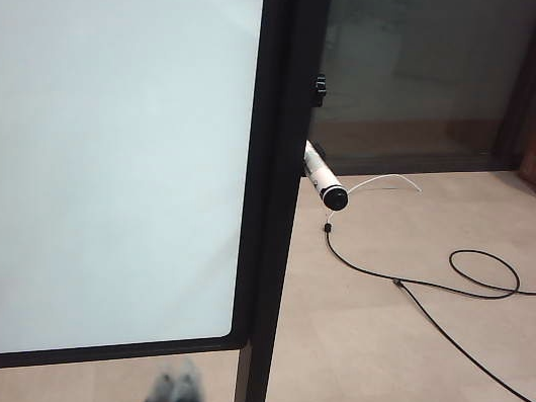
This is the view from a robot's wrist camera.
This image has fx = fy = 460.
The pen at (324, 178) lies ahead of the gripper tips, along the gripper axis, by 20.1 cm.
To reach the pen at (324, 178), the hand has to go right.
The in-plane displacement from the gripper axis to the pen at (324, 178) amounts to 7.3 cm to the right and 6.0 cm down.
